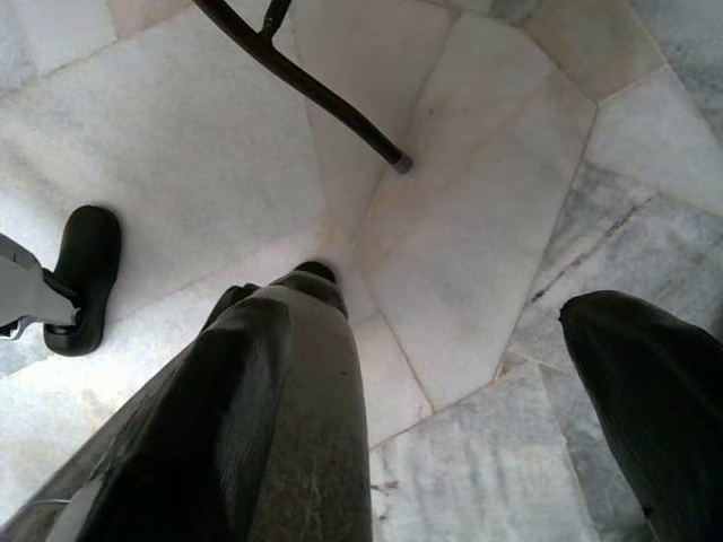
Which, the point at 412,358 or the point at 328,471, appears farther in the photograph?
the point at 412,358

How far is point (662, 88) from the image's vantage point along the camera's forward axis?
24.79 inches

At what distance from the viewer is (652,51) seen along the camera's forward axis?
0.626 m

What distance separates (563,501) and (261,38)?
2.340ft

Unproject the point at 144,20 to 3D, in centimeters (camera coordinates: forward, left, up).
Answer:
(56.7, 27.7, 30.5)

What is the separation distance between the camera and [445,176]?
0.613 metres

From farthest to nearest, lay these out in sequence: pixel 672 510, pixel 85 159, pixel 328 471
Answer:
pixel 85 159
pixel 328 471
pixel 672 510

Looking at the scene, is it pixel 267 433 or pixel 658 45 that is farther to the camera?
pixel 658 45

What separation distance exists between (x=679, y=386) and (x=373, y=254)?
0.551 metres

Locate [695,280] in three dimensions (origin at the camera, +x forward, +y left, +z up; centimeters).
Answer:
(63.8, -47.0, -2.5)

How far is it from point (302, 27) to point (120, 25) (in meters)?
0.228

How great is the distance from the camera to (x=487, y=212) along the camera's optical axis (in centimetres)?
61.8

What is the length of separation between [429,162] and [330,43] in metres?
0.202

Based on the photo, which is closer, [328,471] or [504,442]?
[328,471]

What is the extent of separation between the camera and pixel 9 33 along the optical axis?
565 millimetres

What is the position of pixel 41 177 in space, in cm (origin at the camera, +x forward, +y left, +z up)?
(58.4, 41.9, 11.0)

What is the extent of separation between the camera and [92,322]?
56.7 cm

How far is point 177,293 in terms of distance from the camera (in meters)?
0.604

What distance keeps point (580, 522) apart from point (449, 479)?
20.9 cm

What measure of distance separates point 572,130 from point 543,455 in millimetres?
460

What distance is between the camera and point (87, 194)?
589mm

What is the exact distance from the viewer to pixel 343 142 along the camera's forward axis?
60.1 cm

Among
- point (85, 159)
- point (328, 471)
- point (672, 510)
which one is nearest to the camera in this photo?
point (672, 510)
